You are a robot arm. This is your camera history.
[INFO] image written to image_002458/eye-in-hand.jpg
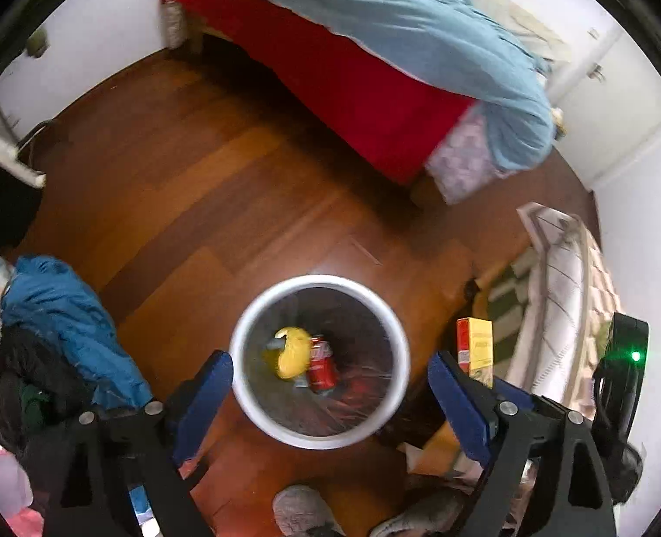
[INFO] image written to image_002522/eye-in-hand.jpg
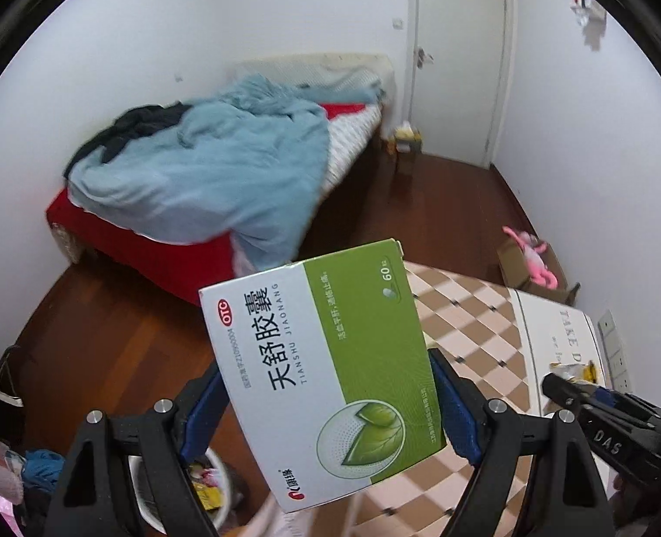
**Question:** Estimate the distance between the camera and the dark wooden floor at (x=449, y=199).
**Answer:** In this image, the depth of the dark wooden floor at (x=449, y=199) is roughly 167.1 centimeters.

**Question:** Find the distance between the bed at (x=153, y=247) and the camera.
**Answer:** Measured from the camera, the bed at (x=153, y=247) is 73.6 centimeters away.

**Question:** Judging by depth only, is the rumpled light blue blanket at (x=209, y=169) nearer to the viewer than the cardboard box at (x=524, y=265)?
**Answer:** yes

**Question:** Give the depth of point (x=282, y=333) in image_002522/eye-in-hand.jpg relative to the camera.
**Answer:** The camera's distance to point (x=282, y=333) in image_002522/eye-in-hand.jpg comes out to 8.4 centimeters.

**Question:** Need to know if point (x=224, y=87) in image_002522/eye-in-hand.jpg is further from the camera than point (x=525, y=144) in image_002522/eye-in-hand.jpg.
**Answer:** yes

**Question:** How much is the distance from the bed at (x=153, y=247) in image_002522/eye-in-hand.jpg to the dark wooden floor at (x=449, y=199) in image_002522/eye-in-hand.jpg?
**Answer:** A string stretched from the bed at (x=153, y=247) in image_002522/eye-in-hand.jpg to the dark wooden floor at (x=449, y=199) in image_002522/eye-in-hand.jpg would measure 172.7 centimeters.

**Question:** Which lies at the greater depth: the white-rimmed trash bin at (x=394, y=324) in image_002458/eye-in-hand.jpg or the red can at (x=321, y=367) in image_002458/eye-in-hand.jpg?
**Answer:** Of the white-rimmed trash bin at (x=394, y=324) in image_002458/eye-in-hand.jpg and the red can at (x=321, y=367) in image_002458/eye-in-hand.jpg, the one with the larger depth is the red can.

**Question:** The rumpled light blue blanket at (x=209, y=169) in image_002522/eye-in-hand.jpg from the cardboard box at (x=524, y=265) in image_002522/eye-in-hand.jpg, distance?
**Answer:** Measured in 3D, the distance from the rumpled light blue blanket at (x=209, y=169) in image_002522/eye-in-hand.jpg to the cardboard box at (x=524, y=265) in image_002522/eye-in-hand.jpg is 119.3 centimeters.

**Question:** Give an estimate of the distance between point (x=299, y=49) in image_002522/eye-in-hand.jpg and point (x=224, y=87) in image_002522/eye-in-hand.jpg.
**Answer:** From point (x=299, y=49) in image_002522/eye-in-hand.jpg to point (x=224, y=87) in image_002522/eye-in-hand.jpg it is 82.3 centimeters.

